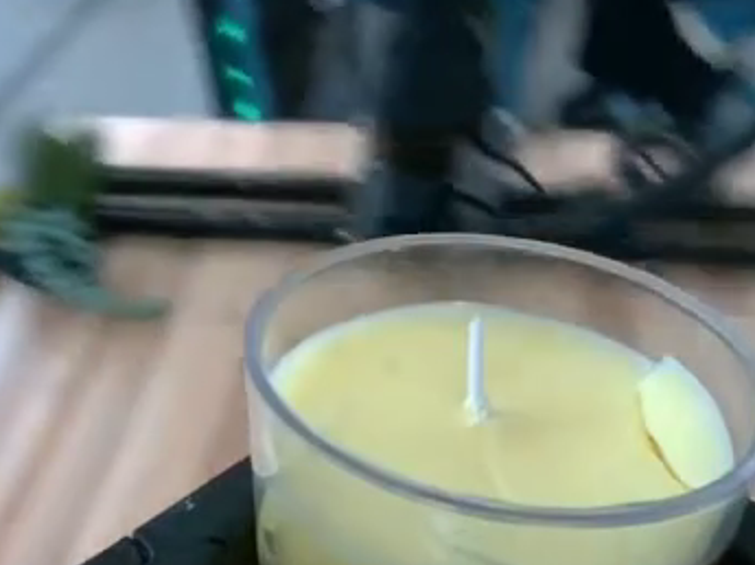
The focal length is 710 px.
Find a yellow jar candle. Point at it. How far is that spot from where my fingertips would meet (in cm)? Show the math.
Where the fingertips would meet: at (453, 496), depth ≈ 11.0 cm
Yellow jar candle: at (493, 544), depth ≈ 5.8 cm
Forward = object depth − fingertip depth = 5.8 − 11.0 = -5.2 cm
Right of the fingertips ≈ -0.1 cm
Down from the fingertips ≈ -0.5 cm
Straight-line distance = √(forward² + right² + down²) = √((-5.2)² + (-0.1)² + (-0.5)²) = 5.2 cm
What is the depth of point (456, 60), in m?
0.46
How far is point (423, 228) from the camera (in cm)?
57.0
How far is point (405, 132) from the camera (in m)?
0.49
